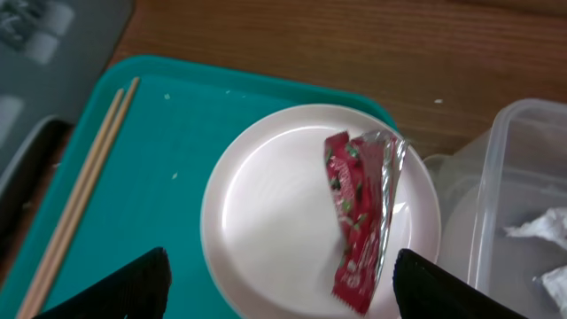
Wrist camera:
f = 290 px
**Which is nearest the camera out of the point at (x=196, y=15) and the point at (x=275, y=200)?**
point at (x=275, y=200)

**Let me know the depth of the point at (x=128, y=82). (in inches) Number only.**
11.9

**Is the point at (x=513, y=291) out past 3.6 inches from the camera? Return a boolean.**
True

**What's the distance to the point at (x=286, y=262) from the camera position? (in inches) Number only.**
9.4

**From this vantage point, how far off is the point at (x=45, y=227)? (in inches) Number only.**
10.4

